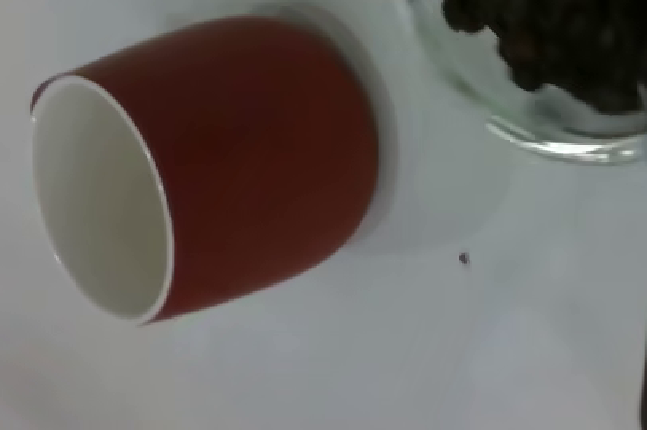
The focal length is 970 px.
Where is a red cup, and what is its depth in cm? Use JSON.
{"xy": [207, 156], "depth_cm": 28.0}
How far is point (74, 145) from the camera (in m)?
0.32
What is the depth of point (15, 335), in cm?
58.4
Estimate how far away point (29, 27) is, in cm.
48.3
